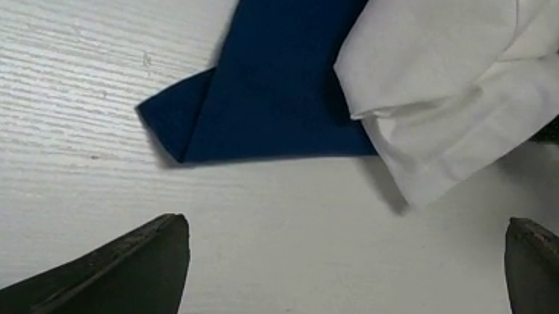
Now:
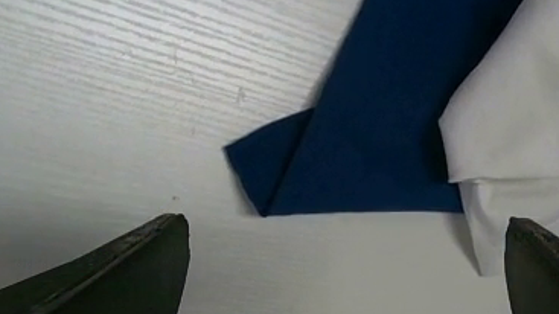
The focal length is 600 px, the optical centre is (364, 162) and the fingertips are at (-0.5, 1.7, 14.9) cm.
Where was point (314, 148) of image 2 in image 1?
[221, 101]
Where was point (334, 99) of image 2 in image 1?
[234, 57]
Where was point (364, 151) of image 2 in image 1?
[269, 100]
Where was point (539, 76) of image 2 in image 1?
[416, 10]
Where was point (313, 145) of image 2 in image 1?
[219, 98]
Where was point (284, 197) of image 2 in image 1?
[197, 145]
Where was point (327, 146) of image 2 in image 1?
[233, 98]
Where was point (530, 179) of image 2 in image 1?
[423, 103]
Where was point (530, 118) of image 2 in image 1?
[413, 48]
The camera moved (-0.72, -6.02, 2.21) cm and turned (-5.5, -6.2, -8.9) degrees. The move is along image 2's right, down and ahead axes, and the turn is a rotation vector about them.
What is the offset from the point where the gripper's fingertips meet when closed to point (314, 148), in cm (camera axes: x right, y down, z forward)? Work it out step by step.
Match in image 1: (221, 101)
Lens distortion: small
Corrected for the turn = (221, 101) rotated by (5.5, 6.2, 8.9) degrees = (302, 27)
Disparity in y = 27 - 148 = -121 px
Pixels from centre = 27 - 162 = -135 px
Depth = (focal length * move down - pixels from centre * move ahead) / disparity = (600 * (-6.02) - (-135) * 2.21) / (-121) = (-3612 - (-298.35)) / (-121) = -3313.65 / (-121) = 27.4 cm
Right of the camera = (x - centre x) * depth / focal length = (314 - 364) * 27.4 / 600 = -2.3 cm
Down from the camera = (y - centre y) * depth / focal length = (148 - 162) * 27.4 / 600 = -0.6 cm
From the fingertips = (right, down, depth) - fingertips = (-2.3, -0.6, 27.4) - (-0.5, 1.7, 14.9) = (-1.8, -2.3, 12.5) cm
Is that point where the fingertips would close? no
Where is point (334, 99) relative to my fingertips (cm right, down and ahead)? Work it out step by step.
Match in image 1: (234, 57)
Lens distortion: small
Corrected for the turn = (234, 57) rotated by (5.5, 6.2, 8.9) degrees = (321, -15)
Disparity in y = -15 - 99 = -114 px
Pixels from centre = -15 - 162 = -177 px
Depth = (focal length * move down - pixels from centre * move ahead) / disparity = (600 * (-6.02) - (-177) * 2.21) / (-114) = (-3612 - (-391.17)) / (-114) = -3220.83 / (-114) = 28.3 cm
Right of the camera = (x - centre x) * depth / focal length = (334 - 364) * 28.3 / 600 = -1.4 cm
Down from the camera = (y - centre y) * depth / focal length = (99 - 162) * 28.3 / 600 = -3.0 cm
From the fingertips = (right, down, depth) - fingertips = (-1.4, -3.0, 28.3) - (-0.5, 1.7, 14.9) = (-0.9, -4.7, 13.4) cm
Is that point where the fingertips would close? no
